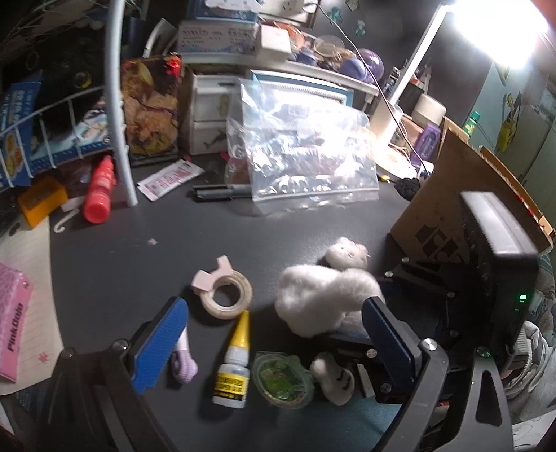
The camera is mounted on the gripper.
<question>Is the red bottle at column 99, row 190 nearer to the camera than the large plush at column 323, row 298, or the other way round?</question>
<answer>It looks like the large plush is nearer.</answer>
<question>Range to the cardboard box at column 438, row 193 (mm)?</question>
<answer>Depth: 203 millimeters.</answer>
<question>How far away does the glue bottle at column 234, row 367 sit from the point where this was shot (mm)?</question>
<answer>The glue bottle at column 234, row 367 sits about 124 millimeters away.</answer>
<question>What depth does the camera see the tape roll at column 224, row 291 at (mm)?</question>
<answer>Around 182 millimeters.</answer>
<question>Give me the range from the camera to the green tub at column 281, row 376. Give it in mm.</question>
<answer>Looks like 124 millimeters.</answer>
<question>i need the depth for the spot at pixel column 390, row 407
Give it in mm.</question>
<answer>It's 130 millimeters away.</answer>
